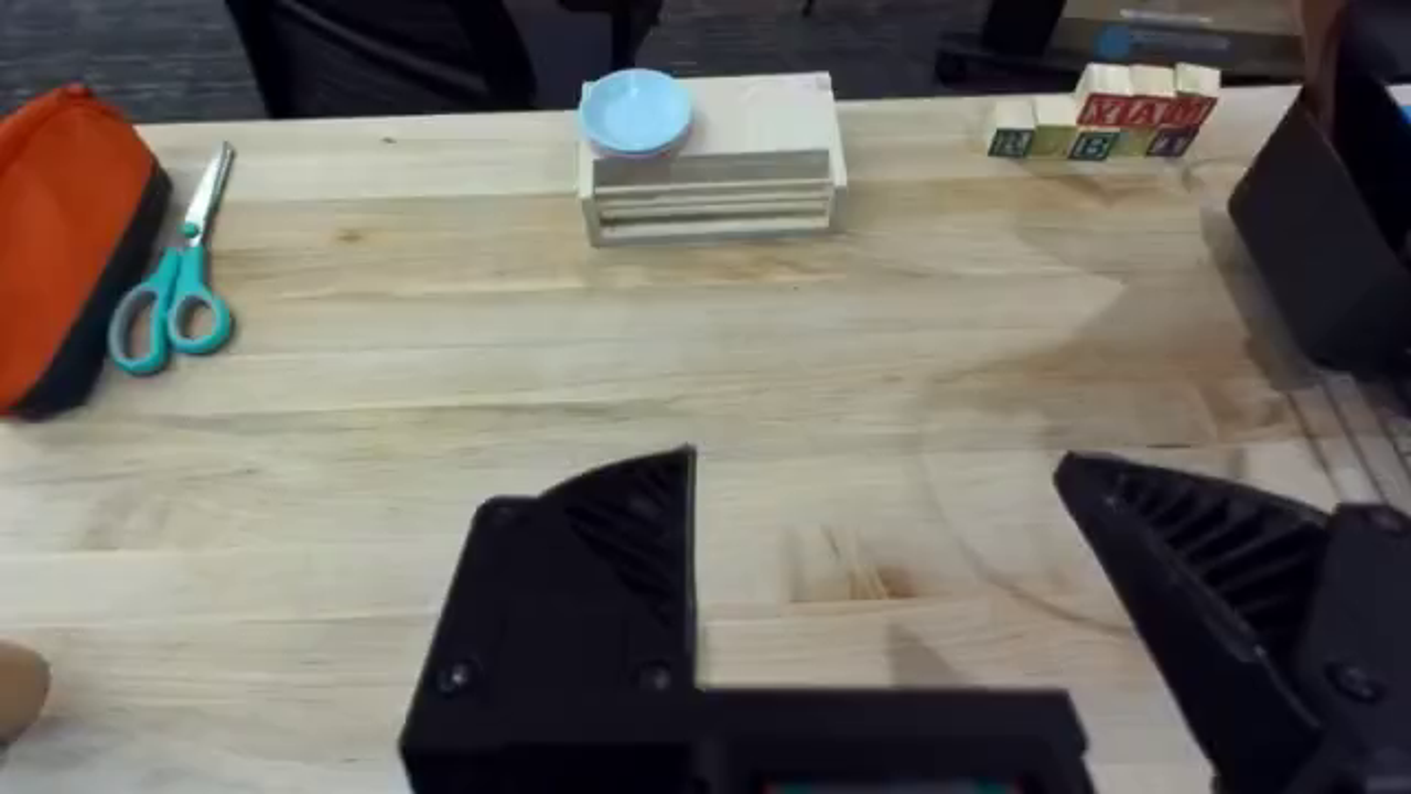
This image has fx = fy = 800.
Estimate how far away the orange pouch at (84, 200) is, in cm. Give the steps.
Real span ≈ 22.1 cm
Opposite edges: (84, 89), (84, 398)
Span in pixels = 398 − 89 = 309 px
Depth = focal length × real span ÷ span in pixels = 800 × 22.1 ÷ 309 = 57.2 cm
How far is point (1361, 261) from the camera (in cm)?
44.4
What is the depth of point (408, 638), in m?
0.46
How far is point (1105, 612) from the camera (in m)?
0.46
